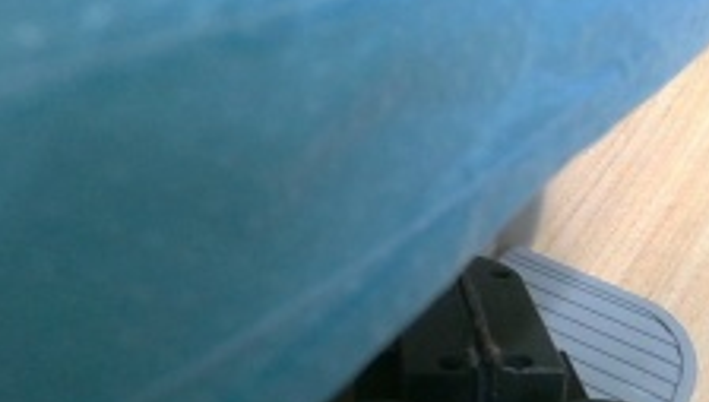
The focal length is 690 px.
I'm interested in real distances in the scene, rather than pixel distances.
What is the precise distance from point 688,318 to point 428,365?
0.067 metres

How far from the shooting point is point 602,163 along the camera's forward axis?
0.147 metres

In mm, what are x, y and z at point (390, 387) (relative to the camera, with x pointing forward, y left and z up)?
(77, -4, -22)

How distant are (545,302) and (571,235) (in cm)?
2.5

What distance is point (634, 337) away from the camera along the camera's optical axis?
0.373 feet

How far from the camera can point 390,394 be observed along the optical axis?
0.078 metres

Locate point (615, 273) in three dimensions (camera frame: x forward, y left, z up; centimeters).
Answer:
(12.8, -5.0, -1.4)

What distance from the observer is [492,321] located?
0.269 feet

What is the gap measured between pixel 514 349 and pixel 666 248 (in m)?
0.068

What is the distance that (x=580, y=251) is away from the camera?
13.3cm

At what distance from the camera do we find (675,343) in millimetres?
112

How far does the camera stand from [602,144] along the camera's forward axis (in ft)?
0.493

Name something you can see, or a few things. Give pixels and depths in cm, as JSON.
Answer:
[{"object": "grey pedal", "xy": [609, 343], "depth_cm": 11.5}]

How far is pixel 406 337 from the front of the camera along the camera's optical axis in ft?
0.265
